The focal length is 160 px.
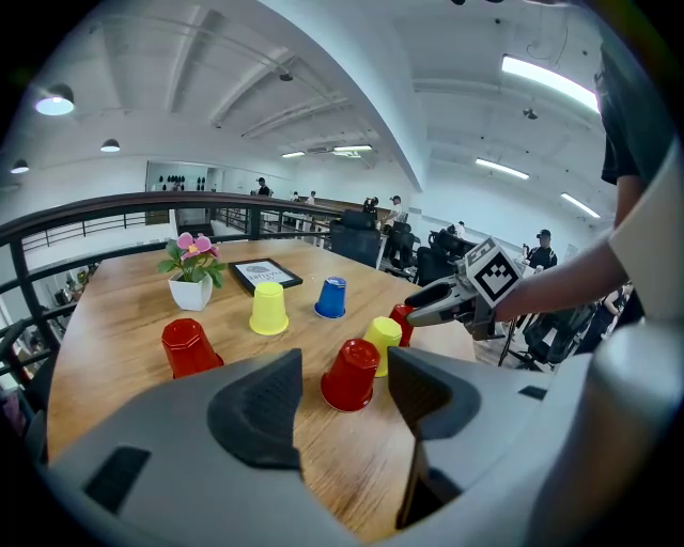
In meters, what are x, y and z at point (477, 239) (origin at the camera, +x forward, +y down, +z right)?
(3.568, -0.873, 3.669)

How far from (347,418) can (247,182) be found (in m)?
6.74

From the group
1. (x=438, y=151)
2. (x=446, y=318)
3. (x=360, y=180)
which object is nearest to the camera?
(x=446, y=318)

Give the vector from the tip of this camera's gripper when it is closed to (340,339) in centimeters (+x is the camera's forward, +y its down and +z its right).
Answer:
(18.1, 7.4, -1.0)

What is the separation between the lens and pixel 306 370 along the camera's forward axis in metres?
0.21

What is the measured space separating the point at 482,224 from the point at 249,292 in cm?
515.8

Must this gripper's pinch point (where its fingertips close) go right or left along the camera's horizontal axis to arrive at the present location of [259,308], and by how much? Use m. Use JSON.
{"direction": "left", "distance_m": 0.146}

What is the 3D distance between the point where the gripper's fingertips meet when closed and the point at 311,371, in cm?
14.8

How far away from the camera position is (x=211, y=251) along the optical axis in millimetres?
244

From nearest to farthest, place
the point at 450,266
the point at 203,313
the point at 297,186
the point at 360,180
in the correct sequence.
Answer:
the point at 203,313 → the point at 450,266 → the point at 360,180 → the point at 297,186

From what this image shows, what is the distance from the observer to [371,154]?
4.27 metres

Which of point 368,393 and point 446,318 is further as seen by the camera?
point 446,318

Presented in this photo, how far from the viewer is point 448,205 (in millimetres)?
3723

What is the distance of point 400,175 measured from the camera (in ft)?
13.55

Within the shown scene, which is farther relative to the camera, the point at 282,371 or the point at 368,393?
the point at 368,393

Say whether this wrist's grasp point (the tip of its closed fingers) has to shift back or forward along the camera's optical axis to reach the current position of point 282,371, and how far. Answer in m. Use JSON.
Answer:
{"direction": "back", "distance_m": 0.042}

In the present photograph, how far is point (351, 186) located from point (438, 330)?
536.4cm

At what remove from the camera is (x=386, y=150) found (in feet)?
12.84

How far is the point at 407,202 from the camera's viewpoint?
4230 mm

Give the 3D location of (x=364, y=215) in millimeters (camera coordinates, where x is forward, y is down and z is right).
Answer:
(1450, -532, 218)

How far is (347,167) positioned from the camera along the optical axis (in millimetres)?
4744

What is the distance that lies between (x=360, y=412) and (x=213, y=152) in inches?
253.31

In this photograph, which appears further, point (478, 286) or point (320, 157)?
point (320, 157)

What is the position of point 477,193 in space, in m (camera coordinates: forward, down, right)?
(3.259, -2.065, 3.573)

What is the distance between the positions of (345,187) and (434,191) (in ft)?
8.95

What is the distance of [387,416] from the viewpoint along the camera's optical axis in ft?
0.54

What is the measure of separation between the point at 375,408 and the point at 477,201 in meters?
5.15
